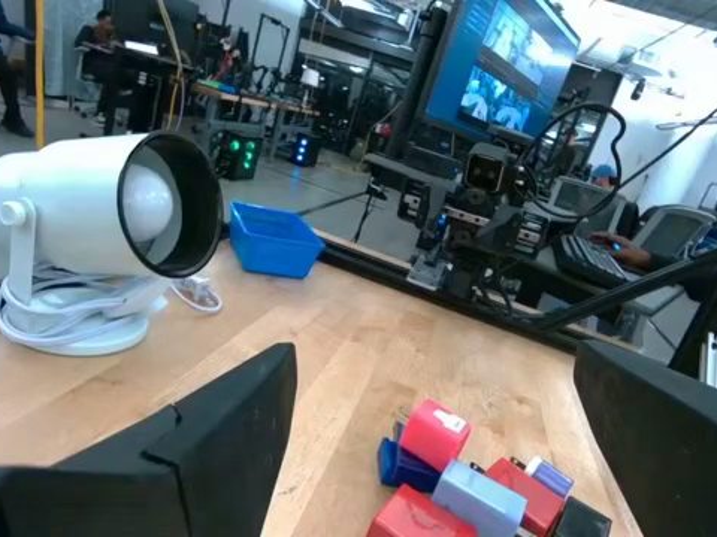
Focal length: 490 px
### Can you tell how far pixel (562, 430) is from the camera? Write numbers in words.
Forty-nine centimetres

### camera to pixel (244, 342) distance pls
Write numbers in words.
Forty-eight centimetres

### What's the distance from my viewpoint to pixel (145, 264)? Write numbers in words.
Thirty-four centimetres

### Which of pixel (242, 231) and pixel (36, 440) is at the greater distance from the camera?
Pixel (242, 231)

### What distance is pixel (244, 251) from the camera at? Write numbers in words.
Sixty-six centimetres

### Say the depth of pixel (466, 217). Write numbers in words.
Fifty-nine centimetres

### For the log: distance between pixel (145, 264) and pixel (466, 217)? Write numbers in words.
Thirty-eight centimetres

